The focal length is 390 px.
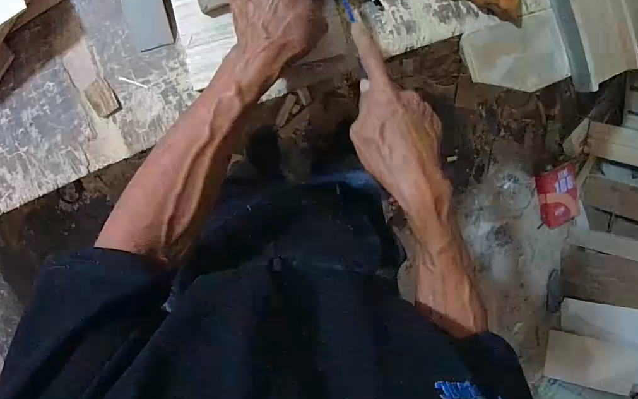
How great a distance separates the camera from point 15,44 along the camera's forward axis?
0.35 m

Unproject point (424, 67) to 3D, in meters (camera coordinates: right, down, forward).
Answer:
(0.392, -0.466, 1.308)

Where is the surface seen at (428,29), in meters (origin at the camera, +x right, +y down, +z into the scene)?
(0.138, -0.201, 0.425)

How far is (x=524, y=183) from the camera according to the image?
4.864 feet

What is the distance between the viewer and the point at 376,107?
0.33 metres

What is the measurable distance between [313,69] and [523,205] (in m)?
1.42

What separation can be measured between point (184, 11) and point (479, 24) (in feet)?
1.18

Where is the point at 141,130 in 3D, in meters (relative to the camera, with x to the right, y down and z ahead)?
(-0.204, -0.078, 0.408)

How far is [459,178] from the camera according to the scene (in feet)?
4.74

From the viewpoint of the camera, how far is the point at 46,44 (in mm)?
355

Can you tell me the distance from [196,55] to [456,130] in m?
1.22

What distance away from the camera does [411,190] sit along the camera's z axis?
1.035 ft

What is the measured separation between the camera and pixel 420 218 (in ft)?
1.05

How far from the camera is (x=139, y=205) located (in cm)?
27.0

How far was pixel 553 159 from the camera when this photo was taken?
4.796 ft
